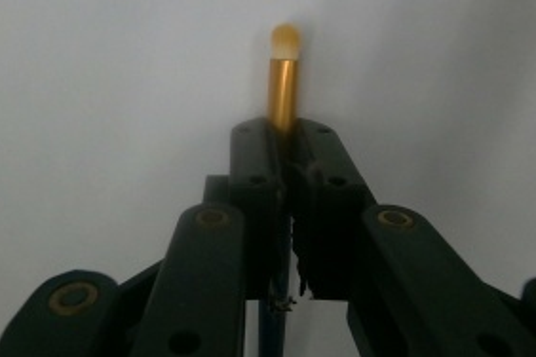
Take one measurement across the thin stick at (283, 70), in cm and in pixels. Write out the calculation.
Real size ≈ 2.8 cm
Edge pixels: (280, 133), (286, 23)
Apparent size = √((286 − 280)² + (133 − 23)²) = 110 px
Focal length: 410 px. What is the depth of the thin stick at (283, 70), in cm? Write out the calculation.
Distance = focal length × real size ÷ apparent size = 410 × 2.8 ÷ 110 = 10.4 cm
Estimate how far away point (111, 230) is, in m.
0.116
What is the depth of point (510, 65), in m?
0.112
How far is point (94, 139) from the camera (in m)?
0.111
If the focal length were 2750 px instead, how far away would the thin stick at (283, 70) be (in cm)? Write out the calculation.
Distance = focal length × real size ÷ apparent size = 2750 × 2.8 ÷ 110 = 70.0 cm
